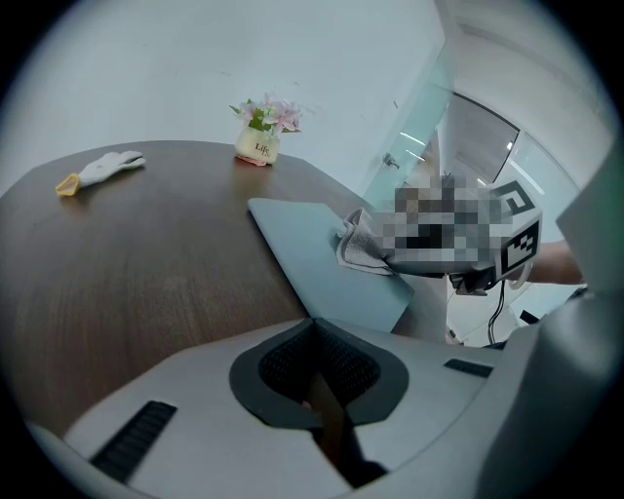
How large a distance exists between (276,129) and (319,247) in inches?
12.57

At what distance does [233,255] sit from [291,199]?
179mm

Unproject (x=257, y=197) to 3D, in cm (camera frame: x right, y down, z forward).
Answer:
(-9.6, -8.6, 23.5)

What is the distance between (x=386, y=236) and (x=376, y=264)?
40 mm

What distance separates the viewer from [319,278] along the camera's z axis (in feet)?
0.46

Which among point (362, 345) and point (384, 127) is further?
point (384, 127)

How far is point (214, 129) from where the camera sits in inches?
15.53

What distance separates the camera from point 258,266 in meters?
0.14

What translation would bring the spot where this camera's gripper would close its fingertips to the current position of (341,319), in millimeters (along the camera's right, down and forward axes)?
(17, 11, 14)

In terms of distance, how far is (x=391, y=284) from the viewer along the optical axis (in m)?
0.18

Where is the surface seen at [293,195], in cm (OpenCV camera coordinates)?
(-4.3, -11.1, 29.8)

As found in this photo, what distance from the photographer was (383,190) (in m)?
1.23

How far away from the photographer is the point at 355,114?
690 mm

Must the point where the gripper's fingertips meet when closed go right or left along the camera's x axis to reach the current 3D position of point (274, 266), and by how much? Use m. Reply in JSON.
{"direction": "left", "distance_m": 0.048}

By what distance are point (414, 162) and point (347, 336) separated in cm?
175.6

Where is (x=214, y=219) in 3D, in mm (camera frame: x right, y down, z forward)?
(-122, -34, 158)

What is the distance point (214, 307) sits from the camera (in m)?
0.10

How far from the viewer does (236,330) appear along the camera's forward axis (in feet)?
0.29

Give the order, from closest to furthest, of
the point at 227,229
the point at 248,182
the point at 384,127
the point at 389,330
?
the point at 389,330 < the point at 227,229 < the point at 248,182 < the point at 384,127

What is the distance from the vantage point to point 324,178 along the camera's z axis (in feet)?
1.76

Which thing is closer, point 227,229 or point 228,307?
point 228,307

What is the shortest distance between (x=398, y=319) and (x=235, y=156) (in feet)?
1.73

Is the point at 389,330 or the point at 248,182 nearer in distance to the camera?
the point at 389,330

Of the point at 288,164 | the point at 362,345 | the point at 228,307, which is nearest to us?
the point at 362,345

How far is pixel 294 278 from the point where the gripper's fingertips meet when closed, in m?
0.04

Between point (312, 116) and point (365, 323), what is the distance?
852mm

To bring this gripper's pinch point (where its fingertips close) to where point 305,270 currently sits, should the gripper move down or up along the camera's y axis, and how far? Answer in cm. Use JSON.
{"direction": "up", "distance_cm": 3.2}
